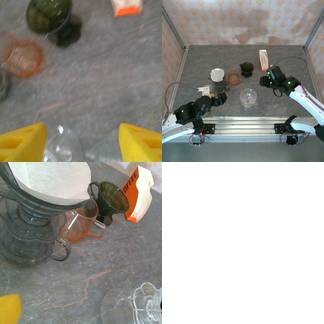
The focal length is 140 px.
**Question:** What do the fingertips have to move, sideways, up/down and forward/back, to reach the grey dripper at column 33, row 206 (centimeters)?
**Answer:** 6.0 left, 4.8 up, 8.0 forward

